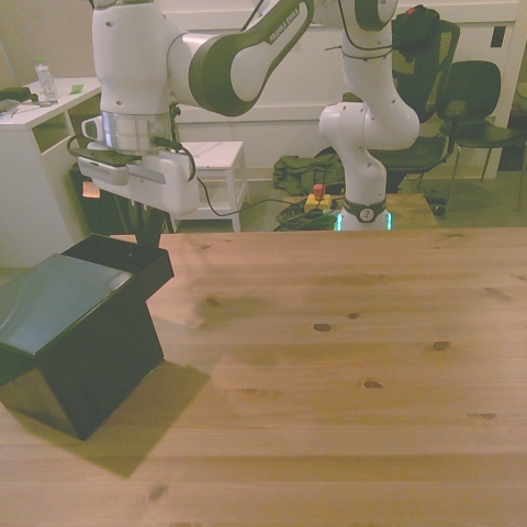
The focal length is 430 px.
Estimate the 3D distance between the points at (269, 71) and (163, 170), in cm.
19.6
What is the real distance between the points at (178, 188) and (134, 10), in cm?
20.8
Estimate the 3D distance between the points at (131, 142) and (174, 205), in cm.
9.5
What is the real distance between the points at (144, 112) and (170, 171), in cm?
8.7
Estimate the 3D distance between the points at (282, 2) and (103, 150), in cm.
32.2
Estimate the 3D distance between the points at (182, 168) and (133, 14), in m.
0.180
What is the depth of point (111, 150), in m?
0.600
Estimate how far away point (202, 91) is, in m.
0.542
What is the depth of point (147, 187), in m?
0.591
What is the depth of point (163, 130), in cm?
57.2
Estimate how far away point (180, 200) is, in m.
0.564
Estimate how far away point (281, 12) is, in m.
0.584
